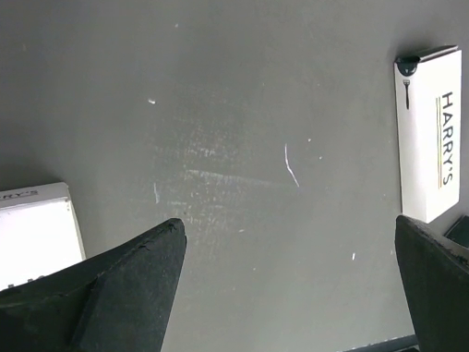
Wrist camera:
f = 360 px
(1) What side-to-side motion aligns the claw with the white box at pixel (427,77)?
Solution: Maybe 0.12 m right.
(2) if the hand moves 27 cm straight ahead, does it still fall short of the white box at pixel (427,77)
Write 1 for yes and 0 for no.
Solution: 0
